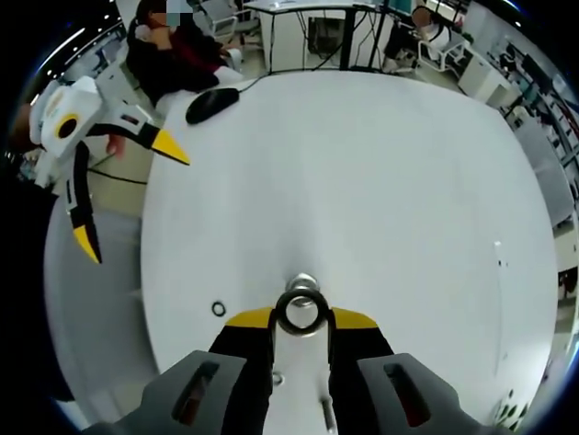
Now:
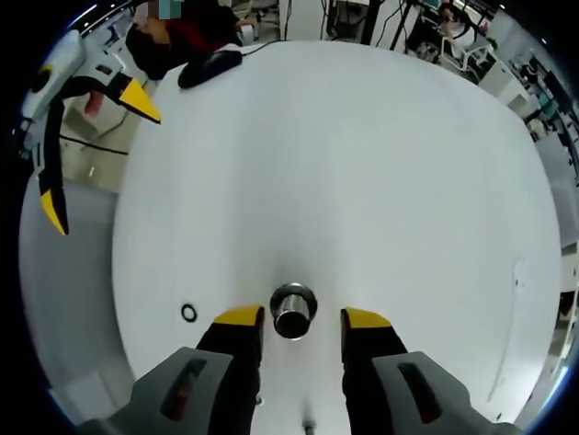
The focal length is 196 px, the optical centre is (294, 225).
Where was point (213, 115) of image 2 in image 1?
[222, 148]
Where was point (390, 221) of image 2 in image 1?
[370, 222]
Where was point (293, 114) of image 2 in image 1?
[288, 145]
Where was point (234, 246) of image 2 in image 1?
[252, 251]
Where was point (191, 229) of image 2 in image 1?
[215, 242]
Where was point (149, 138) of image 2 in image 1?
[166, 169]
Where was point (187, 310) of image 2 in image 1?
[216, 307]
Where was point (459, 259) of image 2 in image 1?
[436, 246]
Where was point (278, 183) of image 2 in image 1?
[282, 201]
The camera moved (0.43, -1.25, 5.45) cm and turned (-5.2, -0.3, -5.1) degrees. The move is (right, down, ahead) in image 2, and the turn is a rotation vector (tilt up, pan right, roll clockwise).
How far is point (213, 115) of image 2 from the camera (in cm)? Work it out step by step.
In image 1: (222, 148)
Lens distortion: too large to triangulate
Estimated depth: about 19.9 cm
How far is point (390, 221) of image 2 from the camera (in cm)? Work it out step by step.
In image 1: (370, 222)
Lens distortion: too large to triangulate
Estimated depth: about 17.0 cm
